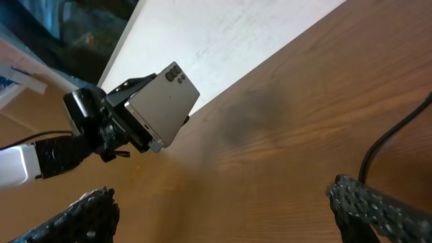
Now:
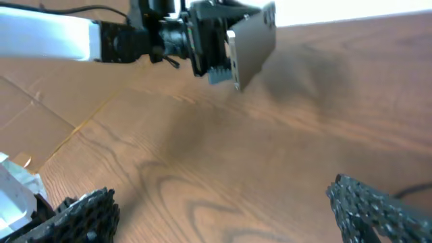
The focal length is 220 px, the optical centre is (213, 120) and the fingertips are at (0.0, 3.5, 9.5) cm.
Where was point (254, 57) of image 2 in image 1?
[171, 111]
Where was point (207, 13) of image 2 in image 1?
[117, 98]
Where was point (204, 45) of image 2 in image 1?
[131, 124]
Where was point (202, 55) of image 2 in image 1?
[134, 132]
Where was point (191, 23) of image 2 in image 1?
[110, 113]
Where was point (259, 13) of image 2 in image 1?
[158, 77]
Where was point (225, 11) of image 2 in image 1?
[131, 90]
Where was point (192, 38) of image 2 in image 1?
[119, 124]
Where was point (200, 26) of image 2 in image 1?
[118, 111]
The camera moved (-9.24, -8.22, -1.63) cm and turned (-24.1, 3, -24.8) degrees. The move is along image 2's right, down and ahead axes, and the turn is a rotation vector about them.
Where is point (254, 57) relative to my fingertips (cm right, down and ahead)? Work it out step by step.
In image 1: (171, 111)
Lens distortion: small
Corrected for the turn = (171, 111) rotated by (24.1, -3, 24.8) degrees = (183, -10)
Disparity in x = 183 - 254 = -71 px
Pixels from centre = 183 - 213 = -30 px
Depth = (focal length · move right - pixels from centre · move ahead) / disparity = (220 · (-9.24) - (-30) · (-1.63)) / (-71) = (-2032.8 - 48.9) / (-71) = -2081.7 / (-71) = 29.3 cm
Right of the camera = (x - centre x) · depth / focal length = (254 - 213) · 29.3 / 220 = 5.5 cm
Down from the camera = (y - centre y) · depth / focal length = (57 - 120) · 29.3 / 220 = -8.4 cm
From the fingertips = (right, down, depth) - fingertips = (5.5, -8.4, 29.3) - (0.0, 3.5, 9.5) = (5.5, -11.9, 19.8) cm
Would closing now pinch that exact spot? no
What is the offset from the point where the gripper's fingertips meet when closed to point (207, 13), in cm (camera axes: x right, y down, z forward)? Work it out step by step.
In image 1: (117, 98)
Lens distortion: small
Corrected for the turn = (117, 98) rotated by (24.1, -3, 24.8) degrees = (128, -59)
Disparity in x = 128 - 207 = -79 px
Pixels from centre = 128 - 213 = -85 px
Depth = (focal length · move right - pixels from centre · move ahead) / disparity = (220 · (-9.24) - (-85) · (-1.63)) / (-79) = (-2032.8 - 138.55) / (-79) = -2171.35 / (-79) = 27.5 cm
Right of the camera = (x - centre x) · depth / focal length = (207 - 213) · 27.5 / 220 = -0.8 cm
Down from the camera = (y - centre y) · depth / focal length = (13 - 120) · 27.5 / 220 = -13.4 cm
From the fingertips = (right, down, depth) - fingertips = (-0.8, -13.4, 27.5) - (0.0, 3.5, 9.5) = (-0.8, -16.9, 18.0) cm
Would closing now pinch that exact spot? no
